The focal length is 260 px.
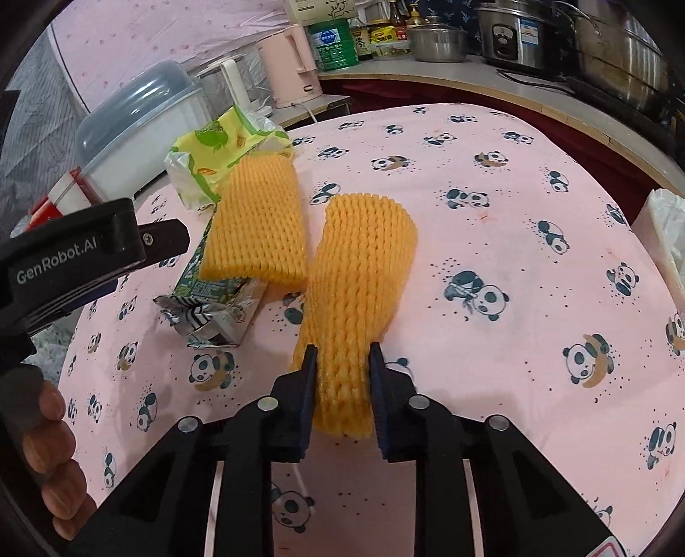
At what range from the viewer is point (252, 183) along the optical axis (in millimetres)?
182

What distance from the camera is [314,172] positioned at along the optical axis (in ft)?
0.837

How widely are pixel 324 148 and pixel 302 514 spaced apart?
340 millimetres

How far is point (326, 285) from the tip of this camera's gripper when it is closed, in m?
0.039

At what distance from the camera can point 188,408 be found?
131mm

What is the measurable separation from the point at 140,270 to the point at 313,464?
0.946 feet

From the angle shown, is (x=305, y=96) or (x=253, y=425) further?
(x=305, y=96)

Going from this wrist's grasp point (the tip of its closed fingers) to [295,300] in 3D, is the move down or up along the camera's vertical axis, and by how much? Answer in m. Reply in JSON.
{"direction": "up", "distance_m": 0.029}

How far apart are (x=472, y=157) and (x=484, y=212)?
8.9 cm

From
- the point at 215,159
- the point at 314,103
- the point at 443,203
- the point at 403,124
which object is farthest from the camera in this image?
the point at 314,103

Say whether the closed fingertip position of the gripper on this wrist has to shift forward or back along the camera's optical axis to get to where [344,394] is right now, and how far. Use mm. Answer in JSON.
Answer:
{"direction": "back", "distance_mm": 29}

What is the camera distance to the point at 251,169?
0.193 m

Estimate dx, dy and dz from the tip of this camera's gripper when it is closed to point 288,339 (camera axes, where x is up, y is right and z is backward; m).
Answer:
(0.007, -0.033, -0.017)

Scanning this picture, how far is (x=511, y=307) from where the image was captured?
0.123 metres

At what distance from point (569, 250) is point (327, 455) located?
0.625 feet

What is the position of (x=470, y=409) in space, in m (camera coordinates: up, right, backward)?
(-0.054, 0.057, -0.101)

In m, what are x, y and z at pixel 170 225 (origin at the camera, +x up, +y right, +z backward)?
(0.032, -0.088, -0.111)

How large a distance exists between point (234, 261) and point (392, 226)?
9.2 cm

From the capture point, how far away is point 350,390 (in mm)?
101

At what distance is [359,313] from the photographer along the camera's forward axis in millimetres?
120

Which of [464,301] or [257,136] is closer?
[464,301]

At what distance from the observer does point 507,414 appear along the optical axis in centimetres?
9.4

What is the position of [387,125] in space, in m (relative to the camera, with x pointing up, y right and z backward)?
(0.210, 0.055, -0.294)

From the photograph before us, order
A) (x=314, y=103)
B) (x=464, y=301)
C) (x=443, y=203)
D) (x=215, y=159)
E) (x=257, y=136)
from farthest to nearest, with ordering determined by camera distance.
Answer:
(x=314, y=103) > (x=257, y=136) > (x=215, y=159) > (x=443, y=203) > (x=464, y=301)

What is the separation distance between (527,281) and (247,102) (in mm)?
712

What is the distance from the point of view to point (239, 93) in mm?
495

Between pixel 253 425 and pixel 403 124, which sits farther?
pixel 403 124
